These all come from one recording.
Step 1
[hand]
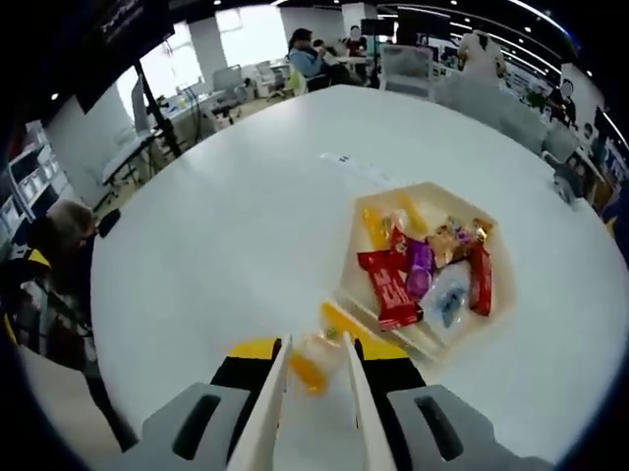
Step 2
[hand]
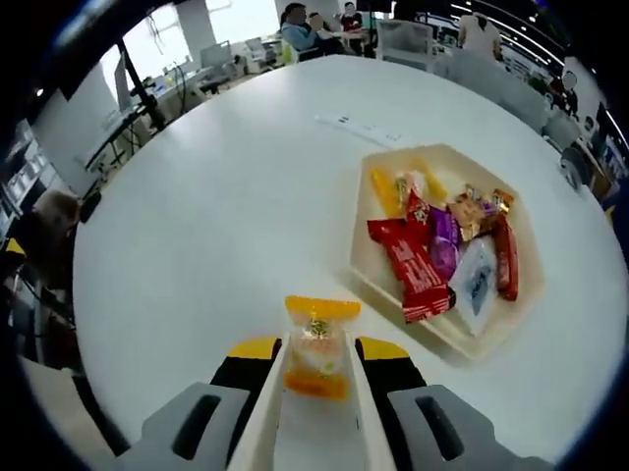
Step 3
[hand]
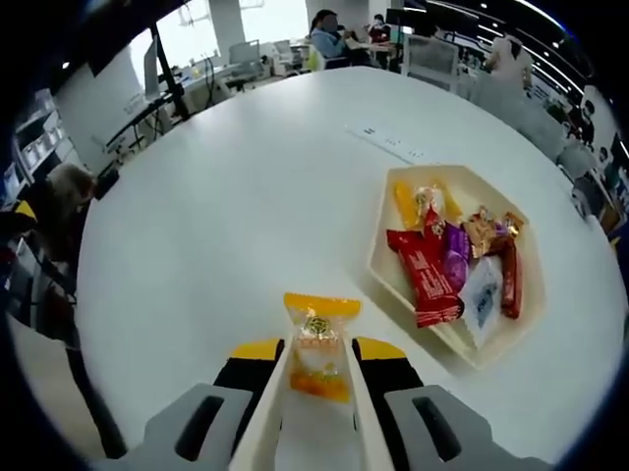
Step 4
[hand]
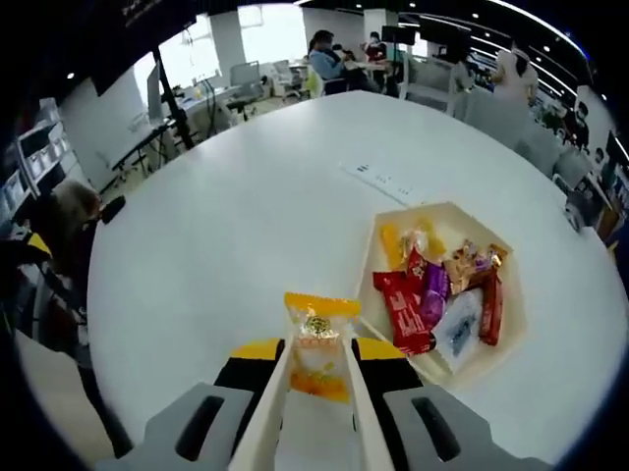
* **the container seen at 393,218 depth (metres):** 0.23
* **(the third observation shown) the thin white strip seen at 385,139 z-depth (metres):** 0.29
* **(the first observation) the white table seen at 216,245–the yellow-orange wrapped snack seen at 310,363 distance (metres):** 0.20
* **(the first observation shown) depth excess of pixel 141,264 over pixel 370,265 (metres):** 0.07
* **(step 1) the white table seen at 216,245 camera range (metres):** 0.27
